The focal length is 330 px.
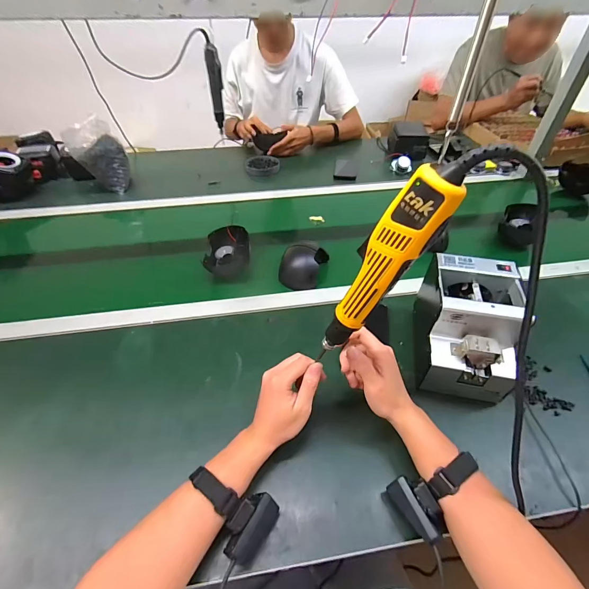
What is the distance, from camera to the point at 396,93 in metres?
2.353

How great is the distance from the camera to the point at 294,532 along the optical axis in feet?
1.306

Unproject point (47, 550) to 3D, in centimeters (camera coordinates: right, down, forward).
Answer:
(-29.6, 30.6, 39.0)

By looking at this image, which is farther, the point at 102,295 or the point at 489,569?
the point at 102,295

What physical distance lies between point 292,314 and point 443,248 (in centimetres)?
41.5

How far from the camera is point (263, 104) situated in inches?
52.09

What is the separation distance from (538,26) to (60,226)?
190.2 cm

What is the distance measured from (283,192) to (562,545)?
1405mm

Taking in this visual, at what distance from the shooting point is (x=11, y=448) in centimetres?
47.3

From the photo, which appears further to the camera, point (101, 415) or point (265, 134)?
point (265, 134)

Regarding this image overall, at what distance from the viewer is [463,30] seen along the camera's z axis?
1946mm

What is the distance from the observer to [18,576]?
373 millimetres

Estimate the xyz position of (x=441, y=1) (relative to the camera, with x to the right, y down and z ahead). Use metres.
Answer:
(0.181, -0.361, 0.402)

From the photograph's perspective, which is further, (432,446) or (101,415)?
(101,415)

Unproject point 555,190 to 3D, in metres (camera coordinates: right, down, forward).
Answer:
(0.837, -0.333, 1.044)

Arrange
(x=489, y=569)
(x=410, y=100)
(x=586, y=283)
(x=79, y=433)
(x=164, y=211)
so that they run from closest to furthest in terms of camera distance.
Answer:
(x=489, y=569) < (x=79, y=433) < (x=586, y=283) < (x=164, y=211) < (x=410, y=100)

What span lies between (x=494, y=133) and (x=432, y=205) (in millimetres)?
1340

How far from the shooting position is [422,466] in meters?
0.401

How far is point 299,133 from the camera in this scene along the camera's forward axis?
46.02 inches

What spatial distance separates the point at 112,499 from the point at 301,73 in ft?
4.711

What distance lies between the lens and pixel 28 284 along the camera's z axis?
112.0 cm

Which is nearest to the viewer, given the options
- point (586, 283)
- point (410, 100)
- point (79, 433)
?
point (79, 433)

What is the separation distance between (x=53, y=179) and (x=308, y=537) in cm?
119.7
